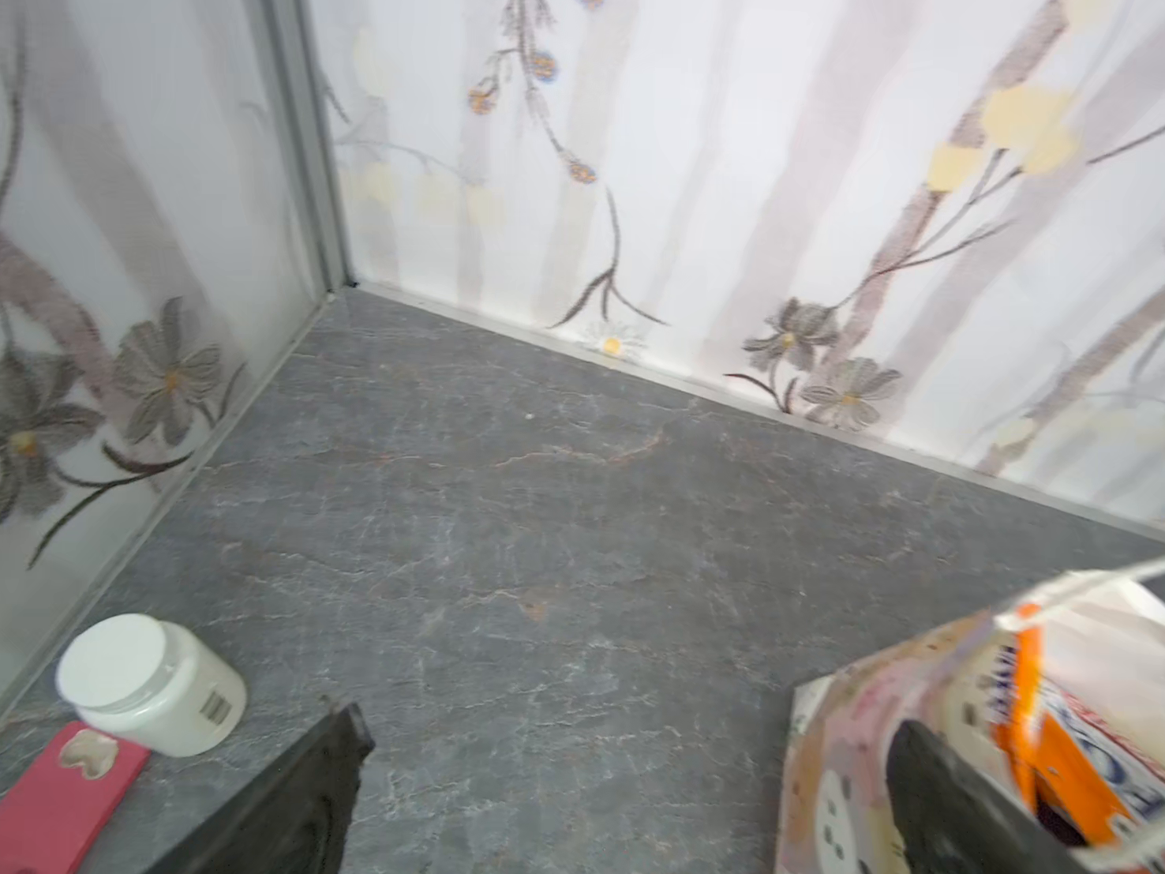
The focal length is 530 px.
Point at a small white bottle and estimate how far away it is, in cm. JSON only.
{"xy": [144, 680], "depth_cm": 24.6}
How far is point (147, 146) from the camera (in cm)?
34.9
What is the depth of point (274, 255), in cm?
49.4
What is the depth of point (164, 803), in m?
0.302
